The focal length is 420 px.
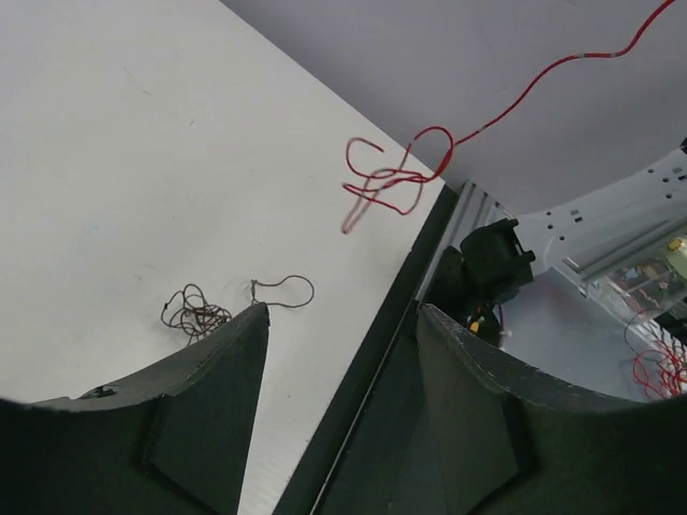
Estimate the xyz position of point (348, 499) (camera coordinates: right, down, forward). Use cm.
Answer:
(0.2, 22.4, 39.7)

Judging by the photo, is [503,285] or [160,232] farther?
[503,285]

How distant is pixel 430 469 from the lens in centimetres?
45.2

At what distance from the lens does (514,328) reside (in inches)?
25.58

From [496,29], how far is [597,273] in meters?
0.458

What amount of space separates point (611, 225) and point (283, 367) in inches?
15.06

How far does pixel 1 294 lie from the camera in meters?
0.351

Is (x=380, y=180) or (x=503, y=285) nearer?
(x=503, y=285)

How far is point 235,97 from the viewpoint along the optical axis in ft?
2.037

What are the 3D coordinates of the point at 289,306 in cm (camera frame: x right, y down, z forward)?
(-6.5, 4.8, 47.8)

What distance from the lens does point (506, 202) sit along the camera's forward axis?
0.819 meters

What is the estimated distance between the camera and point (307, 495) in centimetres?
38.5

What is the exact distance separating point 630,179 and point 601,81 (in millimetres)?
263

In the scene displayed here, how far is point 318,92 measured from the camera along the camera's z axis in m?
0.728

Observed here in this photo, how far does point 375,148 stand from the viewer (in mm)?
722

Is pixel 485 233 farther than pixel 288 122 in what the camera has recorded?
No

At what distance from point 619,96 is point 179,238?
663 millimetres

